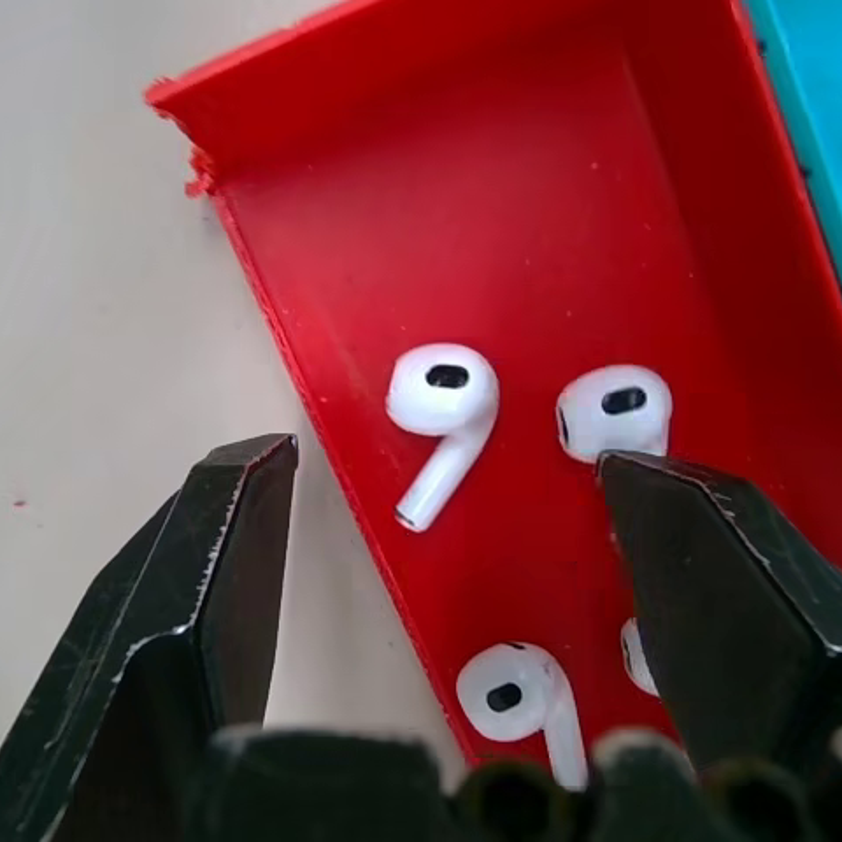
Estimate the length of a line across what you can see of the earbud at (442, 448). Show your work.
True size ~ 2.6 cm
Edge pixels: (442, 344), (442, 507)
Apparent size = 507 - 344 = 163 px
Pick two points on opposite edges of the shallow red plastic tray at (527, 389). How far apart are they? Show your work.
True size ~ 7.7 cm
Edge pixels: (331, 457), (833, 284)
Apparent size = sqrt((833 - 331)**2 + (457 - 284)**2) = 531 px
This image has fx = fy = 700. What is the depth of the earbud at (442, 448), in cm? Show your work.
Depth = focal length * true size / apparent size = 700 * 2.6 / 163 = 11.2 cm
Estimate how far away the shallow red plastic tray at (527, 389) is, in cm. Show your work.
Depth = focal length * true size / apparent size = 700 * 7.7 / 531 = 10.2 cm
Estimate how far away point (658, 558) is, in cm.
8.9
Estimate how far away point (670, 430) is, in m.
0.117
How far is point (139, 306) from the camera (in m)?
0.115
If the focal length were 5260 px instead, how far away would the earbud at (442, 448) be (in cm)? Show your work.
Depth = focal length * true size / apparent size = 5260 * 2.6 / 163 = 83.9 cm
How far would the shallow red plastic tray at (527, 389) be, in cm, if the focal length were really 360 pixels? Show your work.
Depth = focal length * true size / apparent size = 360 * 7.7 / 531 = 5.2 cm
